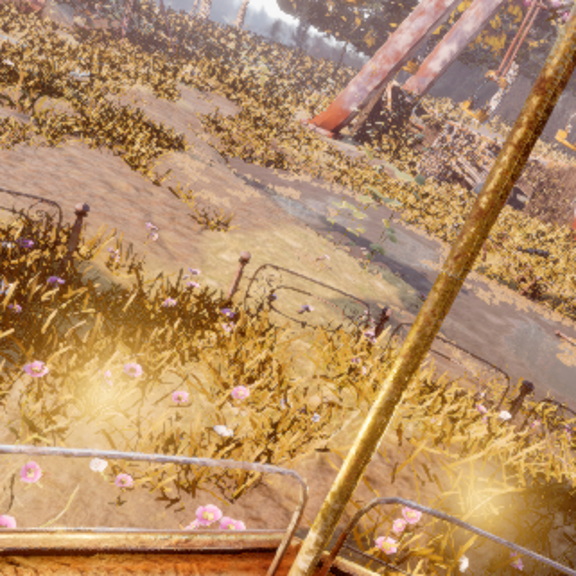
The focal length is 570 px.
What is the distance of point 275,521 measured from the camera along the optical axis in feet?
15.5

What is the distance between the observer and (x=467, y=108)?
31.5 meters

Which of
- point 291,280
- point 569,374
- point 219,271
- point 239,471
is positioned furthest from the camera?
point 569,374

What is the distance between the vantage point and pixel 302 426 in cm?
569

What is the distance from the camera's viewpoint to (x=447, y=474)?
529cm

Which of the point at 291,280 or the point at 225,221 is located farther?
the point at 225,221

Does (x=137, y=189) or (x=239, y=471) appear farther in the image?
(x=137, y=189)

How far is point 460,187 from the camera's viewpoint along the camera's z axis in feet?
93.6

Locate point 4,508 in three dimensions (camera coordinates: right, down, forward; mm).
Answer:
(-2052, 1601, 4519)

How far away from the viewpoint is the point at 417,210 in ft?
70.6

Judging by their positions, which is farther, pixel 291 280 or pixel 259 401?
pixel 291 280

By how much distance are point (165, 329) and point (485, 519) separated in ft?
12.8

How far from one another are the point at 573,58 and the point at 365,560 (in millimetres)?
3964

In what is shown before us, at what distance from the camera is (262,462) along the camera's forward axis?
15.7 feet

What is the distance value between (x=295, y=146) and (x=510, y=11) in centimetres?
2547

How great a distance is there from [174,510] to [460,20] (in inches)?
1447

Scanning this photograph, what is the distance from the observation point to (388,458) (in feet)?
17.6

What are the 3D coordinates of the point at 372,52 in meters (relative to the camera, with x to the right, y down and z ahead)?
(8.20, -22.64, 53.41)

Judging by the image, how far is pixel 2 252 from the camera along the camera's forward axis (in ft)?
22.4

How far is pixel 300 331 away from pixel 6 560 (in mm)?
5677

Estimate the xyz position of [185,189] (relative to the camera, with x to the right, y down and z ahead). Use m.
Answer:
(-2.09, -2.10, 12.17)

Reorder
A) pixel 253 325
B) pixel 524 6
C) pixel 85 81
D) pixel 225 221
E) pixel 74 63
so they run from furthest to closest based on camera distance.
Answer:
pixel 524 6 → pixel 74 63 → pixel 85 81 → pixel 225 221 → pixel 253 325

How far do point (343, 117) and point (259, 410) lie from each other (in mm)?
27662
